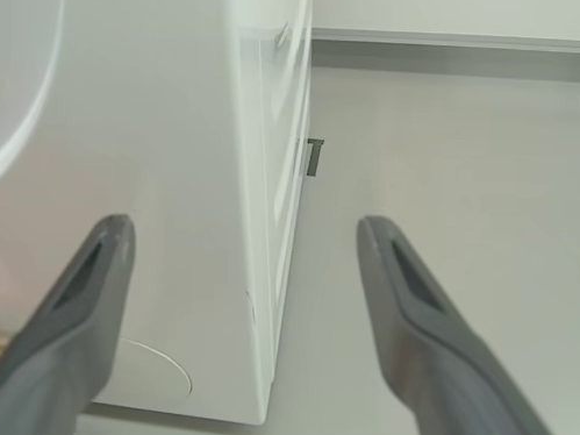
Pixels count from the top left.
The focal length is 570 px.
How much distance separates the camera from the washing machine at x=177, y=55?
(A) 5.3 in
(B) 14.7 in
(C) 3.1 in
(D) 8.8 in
(D)
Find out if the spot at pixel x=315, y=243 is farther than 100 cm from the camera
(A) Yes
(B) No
(B)
